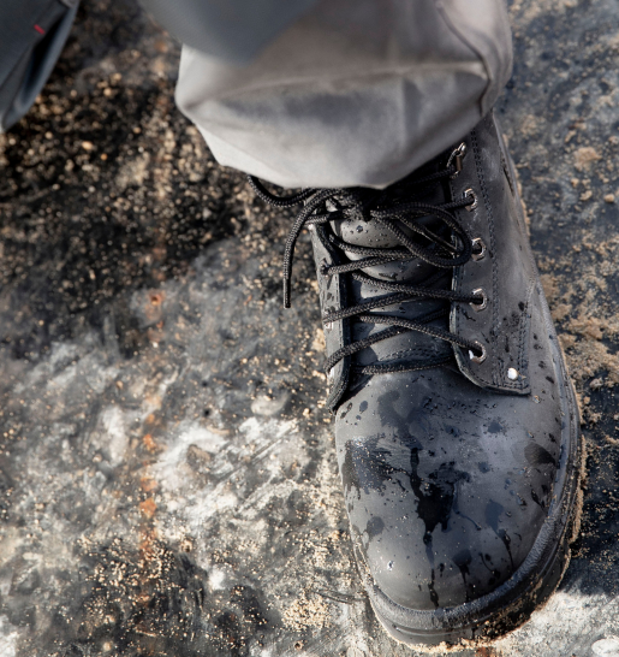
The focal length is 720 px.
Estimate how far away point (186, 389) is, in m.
0.445
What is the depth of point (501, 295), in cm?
35.1
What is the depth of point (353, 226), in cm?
34.6
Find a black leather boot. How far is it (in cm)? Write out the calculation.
Location: (444, 392)
Opposite edges: (415, 172), (476, 634)
Span in pixels = sqrt((476 - 415)**2 + (634 - 172)**2) = 466 px
Real span ~ 22.0 cm
Distance = focal length * real span / span in pixels = 720 * 22.0 / 466 = 34.0 cm
